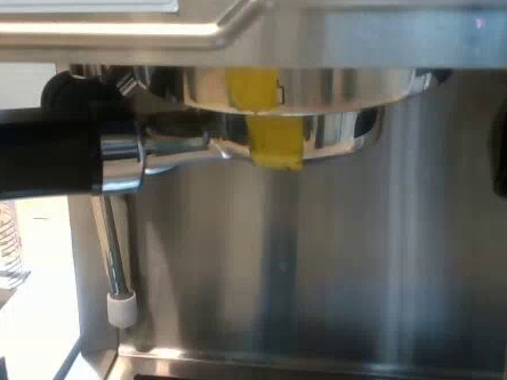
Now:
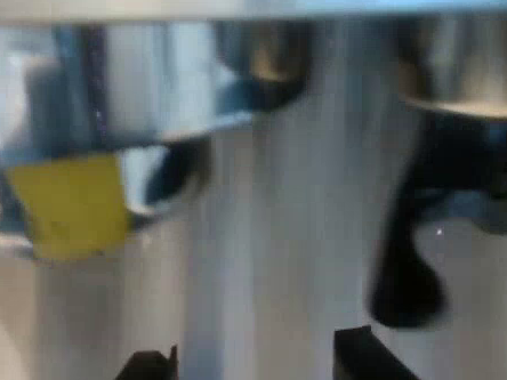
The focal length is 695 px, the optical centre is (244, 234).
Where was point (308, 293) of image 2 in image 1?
[418, 186]
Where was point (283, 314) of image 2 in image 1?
[398, 200]
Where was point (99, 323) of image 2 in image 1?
[267, 206]
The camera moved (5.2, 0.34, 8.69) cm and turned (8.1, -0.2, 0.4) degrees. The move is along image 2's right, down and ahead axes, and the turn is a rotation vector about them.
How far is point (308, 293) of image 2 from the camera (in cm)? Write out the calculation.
Match in image 1: (418, 186)
Lens distortion: small
With the camera's turn undone = (418, 186) rotated by (-8.1, 0.2, -0.4) degrees = (421, 283)
Parallax in x = 421 - 308 = 113 px
Pixels from centre = 421 - 244 = 177 px
Depth = (focal length * move right - pixels from centre * move ahead) / parallax = (695 * 5.2 - 177 * 8.69) / 113 = (3614 - 1538.13) / 113 = 2075.87 / 113 = 18.4 cm
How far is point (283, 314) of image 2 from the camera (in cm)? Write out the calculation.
Match in image 1: (398, 200)
Lens distortion: small
With the camera's turn undone = (398, 200) rotated by (-8.1, 0.2, -0.4) degrees = (401, 297)
Parallax in x = 401 - 283 = 118 px
Pixels from centre = 401 - 244 = 157 px
Depth = (focal length * move right - pixels from centre * move ahead) / parallax = (695 * 5.2 - 157 * 8.69) / 118 = (3614 - 1364.33) / 118 = 2249.67 / 118 = 19.1 cm
